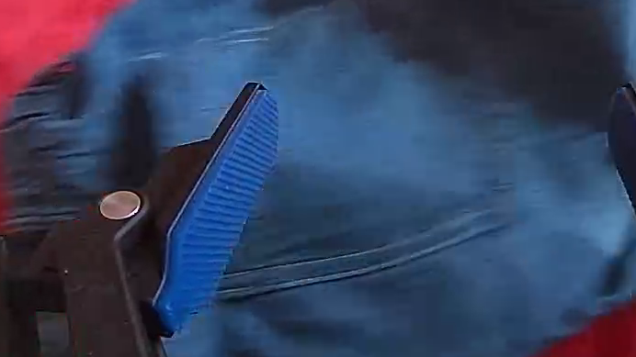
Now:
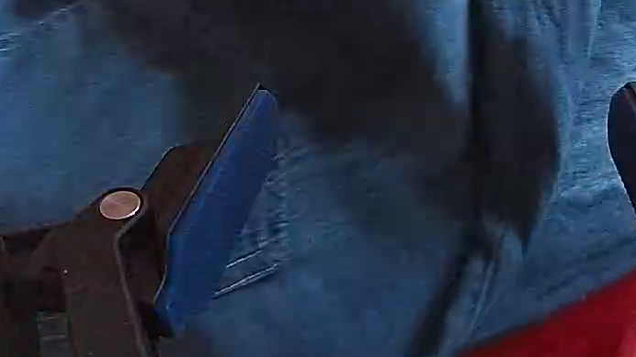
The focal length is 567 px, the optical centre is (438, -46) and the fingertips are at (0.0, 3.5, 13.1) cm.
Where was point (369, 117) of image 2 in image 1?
[574, 105]
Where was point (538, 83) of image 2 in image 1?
out of view
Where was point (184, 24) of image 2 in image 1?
[429, 24]
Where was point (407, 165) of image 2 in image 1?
[600, 144]
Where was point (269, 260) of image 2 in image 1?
[498, 215]
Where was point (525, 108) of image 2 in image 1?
out of view
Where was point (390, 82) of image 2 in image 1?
[591, 77]
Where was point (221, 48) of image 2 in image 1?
[460, 45]
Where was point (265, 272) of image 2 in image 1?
[493, 224]
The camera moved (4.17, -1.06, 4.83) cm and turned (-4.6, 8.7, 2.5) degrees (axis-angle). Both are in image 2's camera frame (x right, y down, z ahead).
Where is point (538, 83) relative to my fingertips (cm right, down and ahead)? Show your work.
Same point in image 1: out of view, so can't triangulate
Estimated depth ≈ 17.8 cm
Right of the camera ≈ 3.2 cm
Down from the camera ≈ 4.2 cm
From the fingertips = (right, down, depth) - fingertips = (3.2, 4.2, 17.8) - (0.0, 3.5, 13.1) = (3.2, 0.7, 4.7) cm
Between the fingers? no
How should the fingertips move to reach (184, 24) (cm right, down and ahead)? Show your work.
Same point in image 1: (429, 24)
Lens distortion: too large to triangulate
Estimated depth ≈ 15.6 cm
Right of the camera ≈ -7.6 cm
Down from the camera ≈ 2.1 cm
From the fingertips = (right, down, depth) - fingertips = (-7.6, 2.1, 15.6) - (0.0, 3.5, 13.1) = (-7.6, -1.4, 2.5) cm
Between the fingers? no
